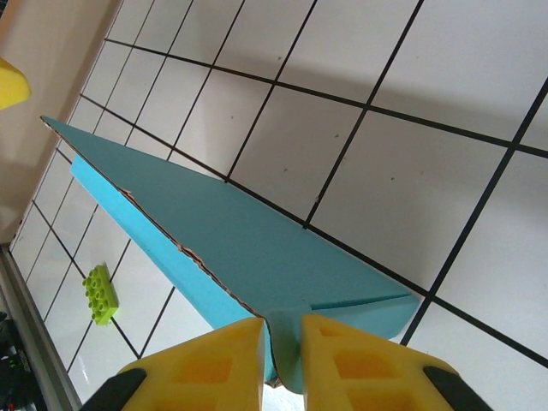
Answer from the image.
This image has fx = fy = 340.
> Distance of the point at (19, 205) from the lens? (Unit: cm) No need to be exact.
66 cm.
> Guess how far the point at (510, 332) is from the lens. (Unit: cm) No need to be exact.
18 cm.
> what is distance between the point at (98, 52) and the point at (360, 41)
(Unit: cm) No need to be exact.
48 cm.
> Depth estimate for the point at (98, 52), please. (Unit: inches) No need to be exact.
22 in.
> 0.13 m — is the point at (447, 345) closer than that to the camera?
No.
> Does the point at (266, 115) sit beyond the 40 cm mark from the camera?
No.
